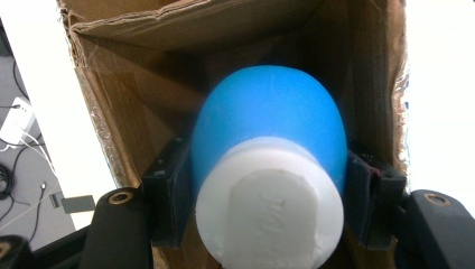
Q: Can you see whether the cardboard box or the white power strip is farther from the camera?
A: the white power strip
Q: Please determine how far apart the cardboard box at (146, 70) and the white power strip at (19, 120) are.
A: 124.9 centimetres
